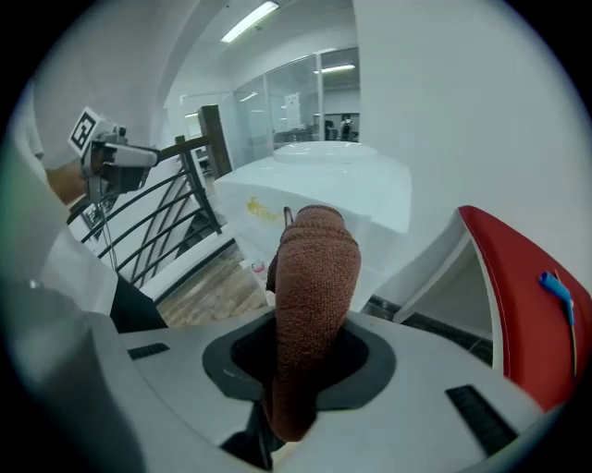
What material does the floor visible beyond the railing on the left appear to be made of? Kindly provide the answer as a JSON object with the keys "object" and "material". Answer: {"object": "floor", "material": "wood or wood-look planks"}
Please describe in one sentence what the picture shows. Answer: A fisheye view from a gripper shows a brown cloth held in front of a white, box-like object in a white-walled indoor space, with a dark railing and another gripper-like device on the left and a red-topped piece of furniture on the right.
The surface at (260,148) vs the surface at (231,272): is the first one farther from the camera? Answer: yes
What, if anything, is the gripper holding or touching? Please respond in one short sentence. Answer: The gripper is holding a brown, rolled or folded cloth.
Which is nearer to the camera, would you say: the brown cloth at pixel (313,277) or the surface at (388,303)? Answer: the brown cloth at pixel (313,277)
